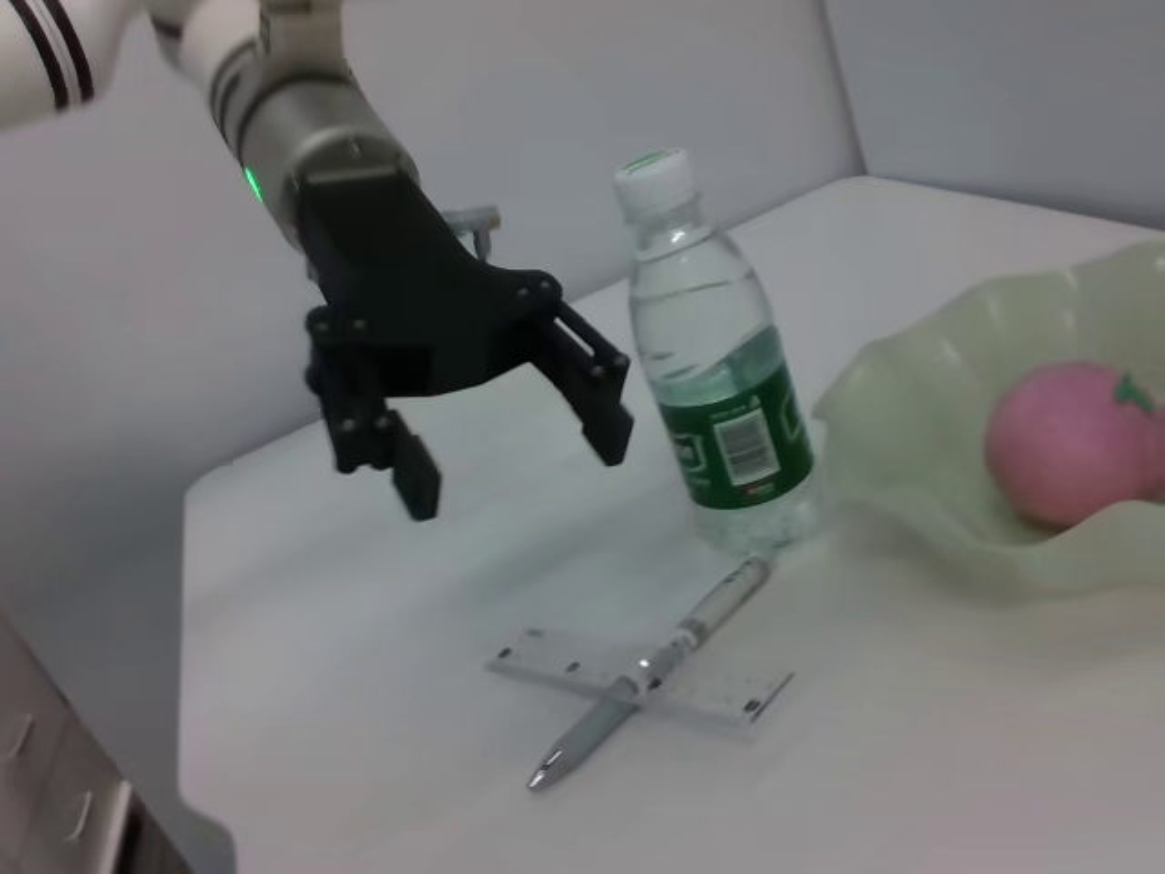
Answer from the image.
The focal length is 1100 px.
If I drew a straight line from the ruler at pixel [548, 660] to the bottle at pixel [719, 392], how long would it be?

distance from the ruler to the bottle is roughly 13.5 cm

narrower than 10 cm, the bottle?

yep

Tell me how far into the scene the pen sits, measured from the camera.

The range from the camera to the pen is 45.8 cm.

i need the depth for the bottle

The distance between the lens and the bottle is 45.0 cm.

